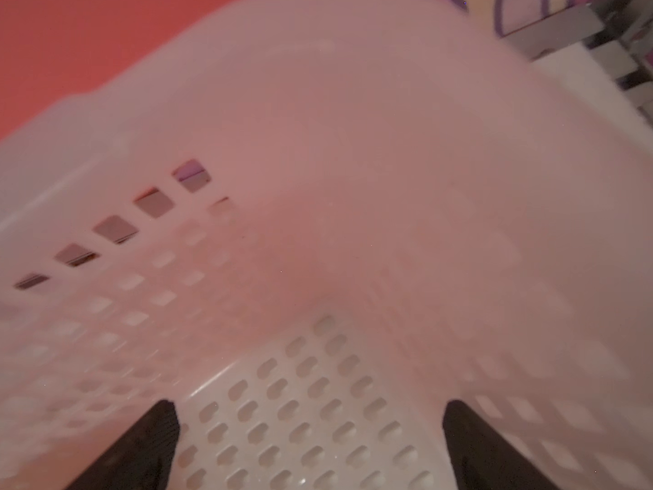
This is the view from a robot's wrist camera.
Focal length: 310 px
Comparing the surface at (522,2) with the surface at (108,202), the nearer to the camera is the surface at (108,202).
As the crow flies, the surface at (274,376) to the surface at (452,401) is 7.6 cm.
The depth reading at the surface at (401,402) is 13.4 cm.
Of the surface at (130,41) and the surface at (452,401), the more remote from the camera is the surface at (130,41).
